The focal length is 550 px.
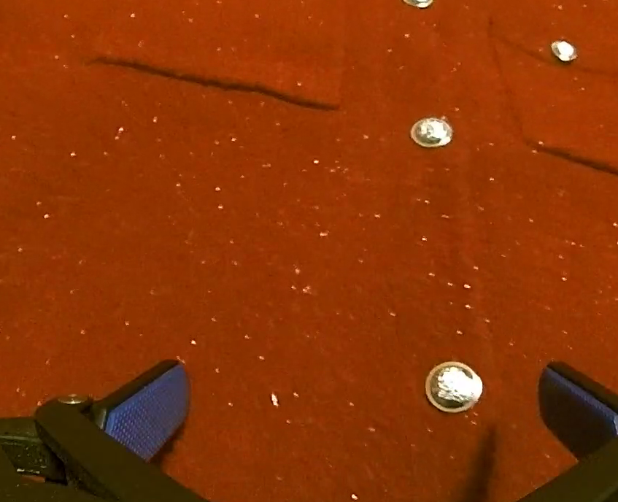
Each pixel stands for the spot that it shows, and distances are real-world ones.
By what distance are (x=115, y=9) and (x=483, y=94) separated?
0.18 metres

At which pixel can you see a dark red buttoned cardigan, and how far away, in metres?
[244, 203], 0.193 metres

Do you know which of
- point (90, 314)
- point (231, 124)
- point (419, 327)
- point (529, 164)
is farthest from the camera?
point (529, 164)

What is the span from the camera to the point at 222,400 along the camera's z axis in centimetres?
15.9

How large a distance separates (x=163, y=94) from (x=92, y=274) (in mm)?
81

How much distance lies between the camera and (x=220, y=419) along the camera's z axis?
0.16 m

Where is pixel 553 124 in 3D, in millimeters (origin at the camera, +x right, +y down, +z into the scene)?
(127, -66, 261)

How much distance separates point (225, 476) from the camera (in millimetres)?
149

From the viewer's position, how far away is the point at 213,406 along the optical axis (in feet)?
0.52

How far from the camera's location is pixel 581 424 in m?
0.11

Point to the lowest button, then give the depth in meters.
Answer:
(454, 386), 0.172 meters

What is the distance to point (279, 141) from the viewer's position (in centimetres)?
21.1

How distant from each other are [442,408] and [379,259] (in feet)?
0.19

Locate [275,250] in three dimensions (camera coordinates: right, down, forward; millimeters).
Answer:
(-11, 0, 187)

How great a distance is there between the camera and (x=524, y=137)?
0.25 metres

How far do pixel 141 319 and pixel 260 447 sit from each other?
54 millimetres

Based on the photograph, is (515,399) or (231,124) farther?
(231,124)

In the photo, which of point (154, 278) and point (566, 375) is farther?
point (154, 278)

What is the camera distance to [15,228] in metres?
0.17
